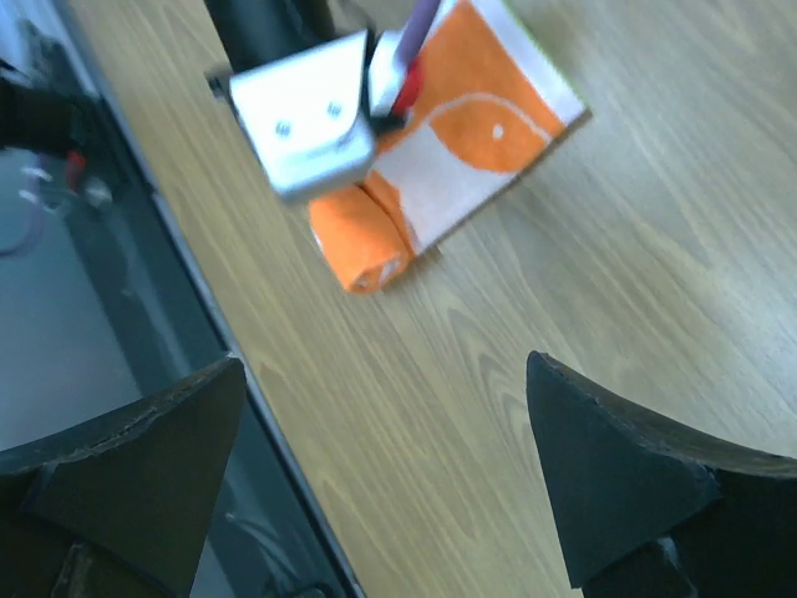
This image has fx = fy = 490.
How far does the TCP still need to travel forward to reach the level of the towel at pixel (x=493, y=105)?
=> 20.0 cm or so.
Relative to my gripper, is the towel on the left or the right?
=> The answer is right.
